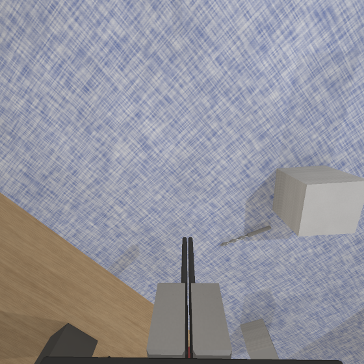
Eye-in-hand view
- Could you estimate how far the cube at 318,200 is from the camera?
[A] 6 centimetres
[B] 4 centimetres
[C] 9 centimetres
[D] 15 centimetres
- [D] 15 centimetres
- Could you estimate how far the point at 30,140 is from the camera?
[A] 35 centimetres
[B] 18 centimetres
- [B] 18 centimetres
- Could you estimate how far the point at 184,109 is from the camera?
[A] 17 centimetres
[B] 25 centimetres
- [A] 17 centimetres
- Could you estimate how far the point at 108,300 is from the camera?
[A] 88 centimetres
[B] 135 centimetres
- [B] 135 centimetres
- Could you estimate how far the point at 299,332 is from the camera?
[A] 28 centimetres
[B] 114 centimetres
[C] 14 centimetres
[D] 56 centimetres
- [A] 28 centimetres
- Could you estimate how far the point at 231,241 is from the camera?
[A] 34 centimetres
[B] 22 centimetres
- [B] 22 centimetres
- how far away is the point at 34,302 from the camera in this shot
[A] 634 centimetres
[B] 294 centimetres
[C] 63 centimetres
[D] 136 centimetres
- [D] 136 centimetres
- Give me the depth of the point at 209,70.
[A] 7 centimetres
[B] 11 centimetres
[C] 16 centimetres
- [C] 16 centimetres
